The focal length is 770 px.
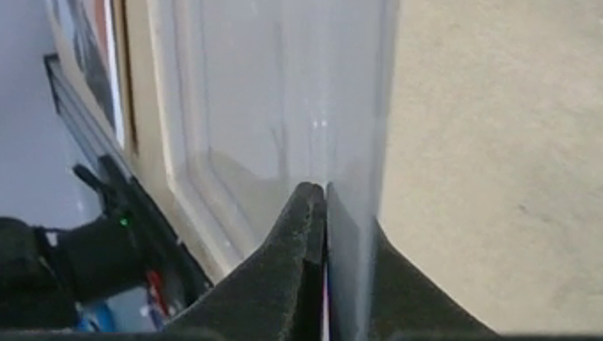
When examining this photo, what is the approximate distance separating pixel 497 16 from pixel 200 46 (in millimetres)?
221

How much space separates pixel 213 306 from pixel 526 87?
120mm

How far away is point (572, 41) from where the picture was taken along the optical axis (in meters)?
0.165

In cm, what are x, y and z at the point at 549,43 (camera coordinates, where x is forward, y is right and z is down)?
(17.1, 5.6, -2.9)

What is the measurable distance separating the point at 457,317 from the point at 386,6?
6.13 inches

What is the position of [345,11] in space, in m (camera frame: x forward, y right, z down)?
(0.247, 0.015, -0.052)

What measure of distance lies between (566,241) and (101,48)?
0.441m

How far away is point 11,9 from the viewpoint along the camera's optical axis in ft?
2.563

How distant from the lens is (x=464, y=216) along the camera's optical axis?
0.226 meters

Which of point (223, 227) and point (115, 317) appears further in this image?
point (115, 317)

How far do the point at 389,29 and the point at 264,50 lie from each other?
0.098 m

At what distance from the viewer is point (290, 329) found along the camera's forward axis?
0.080 m

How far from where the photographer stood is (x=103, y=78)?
582 millimetres

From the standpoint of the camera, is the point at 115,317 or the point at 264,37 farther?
the point at 115,317

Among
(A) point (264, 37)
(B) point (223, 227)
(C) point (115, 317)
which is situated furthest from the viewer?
(C) point (115, 317)

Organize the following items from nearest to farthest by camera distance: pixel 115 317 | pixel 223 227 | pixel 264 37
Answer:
pixel 264 37 < pixel 223 227 < pixel 115 317

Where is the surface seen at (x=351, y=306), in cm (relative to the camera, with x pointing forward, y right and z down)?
(9.1, 0.6, 1.6)

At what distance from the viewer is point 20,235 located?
582mm

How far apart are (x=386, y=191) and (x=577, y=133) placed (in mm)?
97

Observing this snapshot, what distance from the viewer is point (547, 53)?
17.3 centimetres

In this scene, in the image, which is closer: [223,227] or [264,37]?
[264,37]

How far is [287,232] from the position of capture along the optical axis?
0.375 feet

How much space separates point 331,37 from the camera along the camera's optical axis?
10.29 inches
